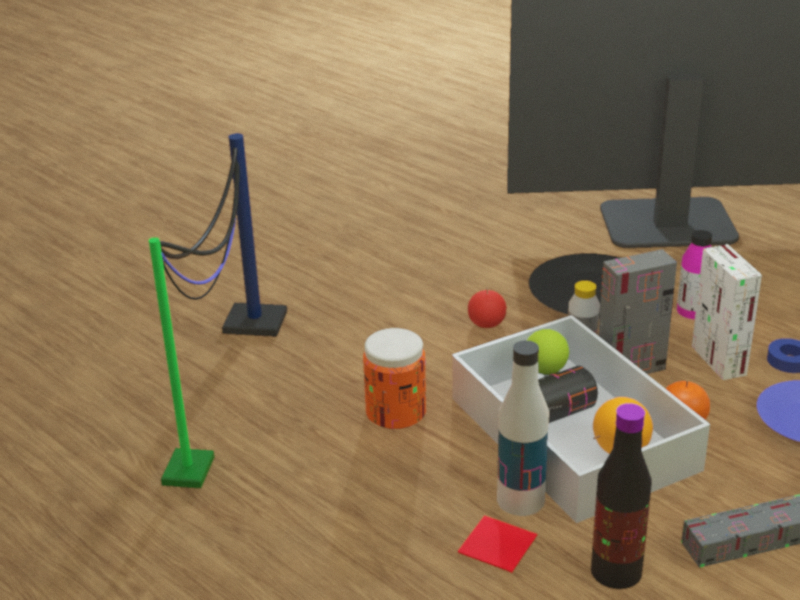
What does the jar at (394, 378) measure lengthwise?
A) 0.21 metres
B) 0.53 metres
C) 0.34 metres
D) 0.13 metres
D) 0.13 metres
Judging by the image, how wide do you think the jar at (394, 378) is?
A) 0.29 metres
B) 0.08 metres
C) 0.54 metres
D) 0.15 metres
B) 0.08 metres
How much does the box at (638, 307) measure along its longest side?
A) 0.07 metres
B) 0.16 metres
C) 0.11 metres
B) 0.16 metres
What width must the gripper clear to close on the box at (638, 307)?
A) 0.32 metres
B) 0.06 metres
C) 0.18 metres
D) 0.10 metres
D) 0.10 metres
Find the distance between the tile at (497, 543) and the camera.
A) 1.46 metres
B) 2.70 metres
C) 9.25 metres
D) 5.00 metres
A) 1.46 metres
